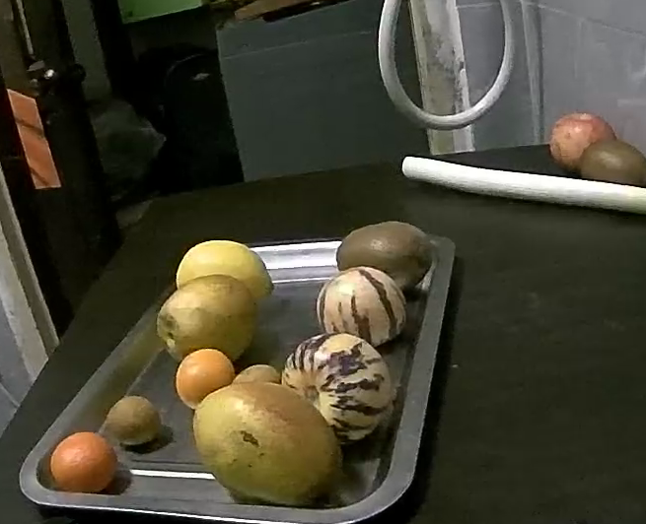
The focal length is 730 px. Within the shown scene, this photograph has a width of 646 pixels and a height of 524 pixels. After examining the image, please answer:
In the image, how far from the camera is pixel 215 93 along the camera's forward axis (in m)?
1.930

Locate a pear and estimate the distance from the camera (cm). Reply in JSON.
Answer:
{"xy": [207, 317], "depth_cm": 42.6}

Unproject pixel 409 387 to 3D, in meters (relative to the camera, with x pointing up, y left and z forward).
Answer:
(-0.065, -0.045, 0.378)

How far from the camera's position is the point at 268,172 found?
1.479 metres

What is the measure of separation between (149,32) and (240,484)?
6.877ft

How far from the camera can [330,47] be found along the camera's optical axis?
53.59 inches

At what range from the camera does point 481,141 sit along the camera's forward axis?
1049 millimetres

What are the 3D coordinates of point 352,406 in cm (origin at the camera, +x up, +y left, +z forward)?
(-6.7, -1.4, 33.9)

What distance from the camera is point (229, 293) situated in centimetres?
44.0

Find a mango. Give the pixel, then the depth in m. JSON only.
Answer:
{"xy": [266, 442], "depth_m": 0.304}

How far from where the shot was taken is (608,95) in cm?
67.5

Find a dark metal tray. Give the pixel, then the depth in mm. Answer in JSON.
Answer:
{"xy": [376, 478], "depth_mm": 334}

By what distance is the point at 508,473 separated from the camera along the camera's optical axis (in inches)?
12.81

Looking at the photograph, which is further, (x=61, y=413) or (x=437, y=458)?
(x=61, y=413)

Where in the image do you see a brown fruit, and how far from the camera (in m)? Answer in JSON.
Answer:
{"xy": [616, 162], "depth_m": 0.585}

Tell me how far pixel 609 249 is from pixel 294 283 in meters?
0.236

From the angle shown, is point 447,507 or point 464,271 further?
point 464,271

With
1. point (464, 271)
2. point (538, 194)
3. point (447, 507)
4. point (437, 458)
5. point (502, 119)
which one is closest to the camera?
point (447, 507)

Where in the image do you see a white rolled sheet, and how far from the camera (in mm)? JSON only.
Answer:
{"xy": [531, 186], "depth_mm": 615}

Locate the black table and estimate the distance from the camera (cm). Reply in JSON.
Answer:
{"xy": [614, 408], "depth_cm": 35.4}

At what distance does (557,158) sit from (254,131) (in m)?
0.856

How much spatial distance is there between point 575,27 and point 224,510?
64.7 centimetres

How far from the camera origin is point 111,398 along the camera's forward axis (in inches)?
17.07
